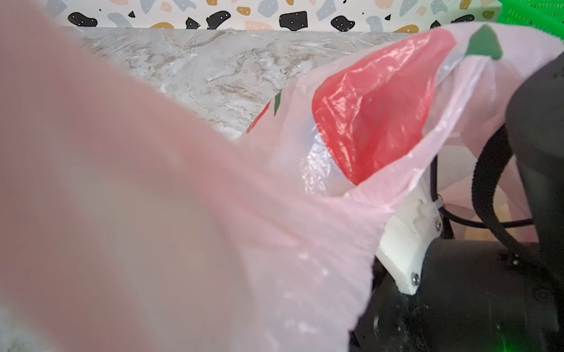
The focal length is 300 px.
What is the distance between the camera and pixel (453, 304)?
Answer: 128 mm, roughly.
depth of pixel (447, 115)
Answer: Estimated at 94 mm.
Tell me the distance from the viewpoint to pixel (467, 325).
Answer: I'd estimate 124 mm.
